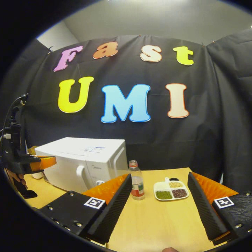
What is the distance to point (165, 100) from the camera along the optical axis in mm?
763

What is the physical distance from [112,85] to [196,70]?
71.5 cm

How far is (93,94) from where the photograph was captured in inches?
32.66

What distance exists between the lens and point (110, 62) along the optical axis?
0.818 m

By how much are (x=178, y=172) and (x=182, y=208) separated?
334 mm

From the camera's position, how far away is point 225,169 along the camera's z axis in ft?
1.640

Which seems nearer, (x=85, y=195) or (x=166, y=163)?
(x=85, y=195)

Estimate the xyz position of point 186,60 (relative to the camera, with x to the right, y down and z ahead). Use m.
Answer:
(0.473, -0.668, 0.725)

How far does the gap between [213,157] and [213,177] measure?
0.766 ft

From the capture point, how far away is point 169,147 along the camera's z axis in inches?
30.00

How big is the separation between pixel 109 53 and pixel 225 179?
1.521 m

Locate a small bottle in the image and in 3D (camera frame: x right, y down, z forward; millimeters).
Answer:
[135, 180], at (25, 238, 391)

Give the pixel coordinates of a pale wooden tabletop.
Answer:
[159,217]

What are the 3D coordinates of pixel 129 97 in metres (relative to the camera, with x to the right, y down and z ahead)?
(0.019, -0.237, 0.797)

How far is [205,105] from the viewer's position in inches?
26.91

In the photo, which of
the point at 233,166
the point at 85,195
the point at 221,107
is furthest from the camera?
the point at 221,107

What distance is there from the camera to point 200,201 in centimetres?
6.4

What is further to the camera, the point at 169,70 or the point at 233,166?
the point at 169,70

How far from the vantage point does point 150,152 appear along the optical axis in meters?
0.786
